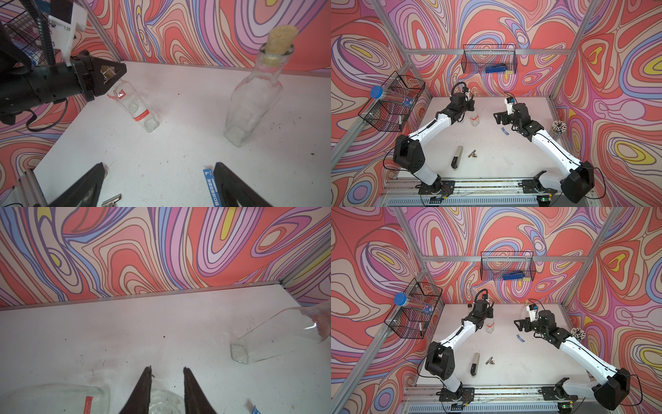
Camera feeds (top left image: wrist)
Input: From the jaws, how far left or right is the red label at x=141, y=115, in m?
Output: left: 0.058 m
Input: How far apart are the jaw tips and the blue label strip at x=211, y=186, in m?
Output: ~0.275 m
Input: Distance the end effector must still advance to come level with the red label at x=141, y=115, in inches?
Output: ~9.4 in
